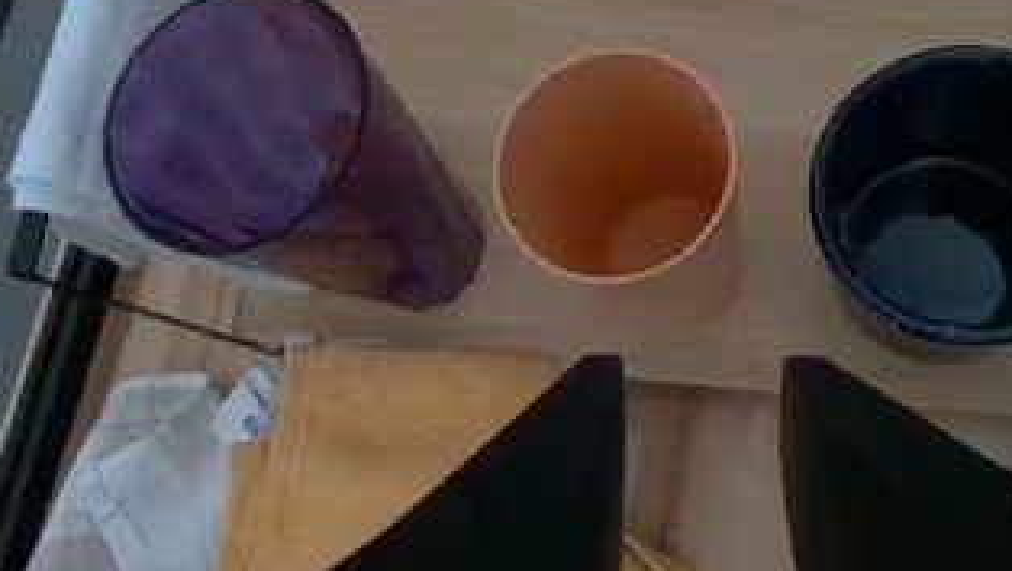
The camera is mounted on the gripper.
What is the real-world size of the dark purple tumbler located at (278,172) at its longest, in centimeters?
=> 12.1 cm
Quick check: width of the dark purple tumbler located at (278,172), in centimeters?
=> 8.3 cm
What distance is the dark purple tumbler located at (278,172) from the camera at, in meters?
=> 0.380 m
